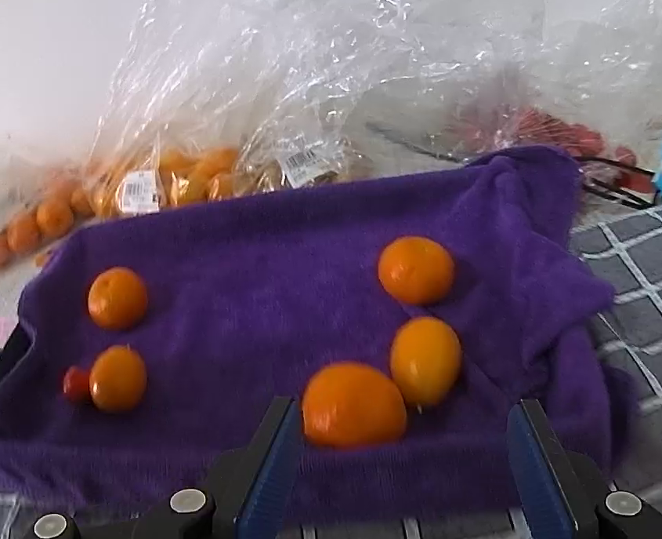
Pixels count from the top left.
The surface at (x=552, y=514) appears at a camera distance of 70 millimetres.
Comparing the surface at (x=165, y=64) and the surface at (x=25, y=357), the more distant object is the surface at (x=165, y=64).
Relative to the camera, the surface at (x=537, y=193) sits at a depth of 303 millimetres.
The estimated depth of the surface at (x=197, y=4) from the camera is 338 millimetres.
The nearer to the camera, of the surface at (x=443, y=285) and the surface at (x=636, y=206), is the surface at (x=443, y=285).
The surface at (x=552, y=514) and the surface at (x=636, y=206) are 299 millimetres apart.
